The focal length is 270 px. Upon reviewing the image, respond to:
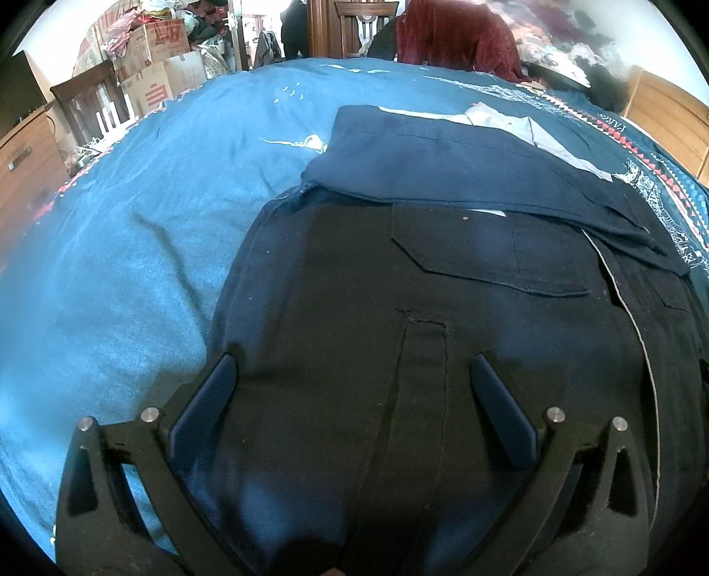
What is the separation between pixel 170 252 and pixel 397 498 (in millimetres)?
170

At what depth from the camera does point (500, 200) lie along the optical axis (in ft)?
0.53

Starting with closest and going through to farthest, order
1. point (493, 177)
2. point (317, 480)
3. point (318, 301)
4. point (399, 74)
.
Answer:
point (317, 480)
point (318, 301)
point (493, 177)
point (399, 74)

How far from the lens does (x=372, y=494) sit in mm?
65

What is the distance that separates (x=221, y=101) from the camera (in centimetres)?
32.9

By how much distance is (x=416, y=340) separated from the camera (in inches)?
4.05

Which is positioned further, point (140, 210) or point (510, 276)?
point (140, 210)

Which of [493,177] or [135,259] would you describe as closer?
[135,259]

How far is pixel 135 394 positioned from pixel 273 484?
3.06 inches

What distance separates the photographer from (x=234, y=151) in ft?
0.72

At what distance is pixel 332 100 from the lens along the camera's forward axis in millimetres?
332

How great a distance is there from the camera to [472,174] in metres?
0.18

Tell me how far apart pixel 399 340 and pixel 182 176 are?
224mm

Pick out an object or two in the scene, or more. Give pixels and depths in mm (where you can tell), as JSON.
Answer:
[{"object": "wooden cabinet", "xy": [26, 160]}, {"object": "blue bedspread", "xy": [132, 231], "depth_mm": 154}, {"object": "dark red garment", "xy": [451, 35]}, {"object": "back pocket", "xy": [487, 262], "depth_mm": 127}]

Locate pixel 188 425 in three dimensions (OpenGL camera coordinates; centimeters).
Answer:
(-4.7, -4.1, -6.0)

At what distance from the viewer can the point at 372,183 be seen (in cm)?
16.7

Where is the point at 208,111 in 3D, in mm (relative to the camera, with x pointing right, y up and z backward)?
(-207, 249, -298)

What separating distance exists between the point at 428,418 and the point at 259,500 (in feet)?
0.21
